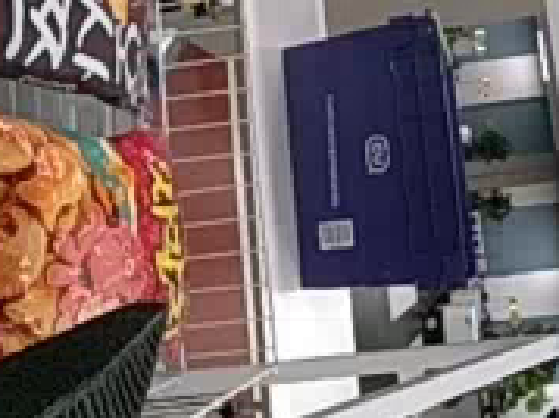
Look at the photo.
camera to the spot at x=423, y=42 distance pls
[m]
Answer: 1.28 metres.
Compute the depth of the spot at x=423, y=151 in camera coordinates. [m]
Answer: 1.27 metres.
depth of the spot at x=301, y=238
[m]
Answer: 1.36 metres.
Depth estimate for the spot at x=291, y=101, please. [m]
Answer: 1.39 metres.
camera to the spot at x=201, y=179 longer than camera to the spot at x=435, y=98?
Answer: Yes.
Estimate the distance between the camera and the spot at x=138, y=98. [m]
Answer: 0.53 metres.
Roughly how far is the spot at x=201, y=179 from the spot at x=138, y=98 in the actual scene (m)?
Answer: 1.49 metres.
